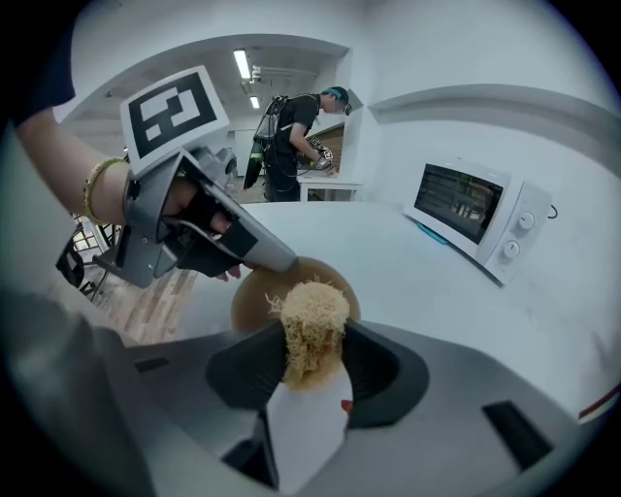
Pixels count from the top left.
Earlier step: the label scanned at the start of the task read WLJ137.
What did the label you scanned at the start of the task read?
WLJ137
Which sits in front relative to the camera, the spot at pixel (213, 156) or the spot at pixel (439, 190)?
the spot at pixel (213, 156)
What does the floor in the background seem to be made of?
It looks like wood or wood-effect planks.
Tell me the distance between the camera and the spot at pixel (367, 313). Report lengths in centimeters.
around 18.7 centimetres
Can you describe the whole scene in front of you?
You are at a white table in a bright, white-walled room, with a clump of tan, stringy material between your jaws and a round brown item just beyond it. A white microwave sits on the right, and an arm wearing a gripper device with a black-and-white marker comes in from the left. In the background, a person in dark clothes with a backpack is working at another table.
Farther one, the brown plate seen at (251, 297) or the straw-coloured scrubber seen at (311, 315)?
the brown plate
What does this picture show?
Your gripper is holding a bundle of pale, stringy material over a round brown item on a white table, while a person's arm with another handheld gripper reaches in from the left.
